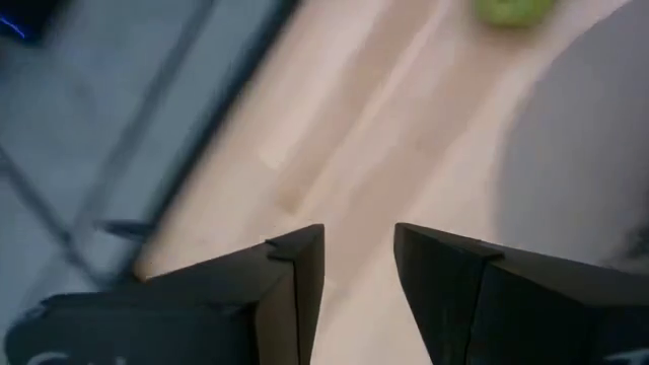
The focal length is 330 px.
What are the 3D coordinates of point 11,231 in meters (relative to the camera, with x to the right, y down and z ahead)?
(-1.878, 0.270, 1.933)

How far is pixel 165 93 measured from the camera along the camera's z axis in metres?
1.562

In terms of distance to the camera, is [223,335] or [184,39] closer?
[223,335]

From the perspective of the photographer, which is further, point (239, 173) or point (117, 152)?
point (117, 152)

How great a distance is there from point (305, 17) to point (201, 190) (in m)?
0.248

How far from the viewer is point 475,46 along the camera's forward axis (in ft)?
1.033

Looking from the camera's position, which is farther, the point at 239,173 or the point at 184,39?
the point at 184,39

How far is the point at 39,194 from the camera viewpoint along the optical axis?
1911mm

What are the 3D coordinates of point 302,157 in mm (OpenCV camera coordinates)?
(-27, -32, 367)

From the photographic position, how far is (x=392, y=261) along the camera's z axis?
12.31 inches

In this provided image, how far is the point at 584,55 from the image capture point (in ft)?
0.912

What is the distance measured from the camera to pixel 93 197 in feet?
5.462

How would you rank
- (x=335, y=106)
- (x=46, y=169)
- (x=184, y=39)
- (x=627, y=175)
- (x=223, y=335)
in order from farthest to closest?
1. (x=46, y=169)
2. (x=184, y=39)
3. (x=335, y=106)
4. (x=627, y=175)
5. (x=223, y=335)

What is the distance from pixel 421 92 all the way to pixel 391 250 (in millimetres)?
160

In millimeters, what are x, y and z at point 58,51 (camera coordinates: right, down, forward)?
(-1691, -849, 2040)

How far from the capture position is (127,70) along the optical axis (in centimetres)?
178.6

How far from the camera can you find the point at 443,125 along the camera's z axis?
0.315m

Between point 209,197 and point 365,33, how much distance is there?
0.874 feet

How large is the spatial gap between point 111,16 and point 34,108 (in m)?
0.797

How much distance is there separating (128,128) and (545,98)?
188.8 cm

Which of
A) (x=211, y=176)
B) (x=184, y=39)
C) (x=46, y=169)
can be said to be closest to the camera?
(x=211, y=176)

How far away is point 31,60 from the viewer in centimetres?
212.5

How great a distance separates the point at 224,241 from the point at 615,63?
0.415 metres
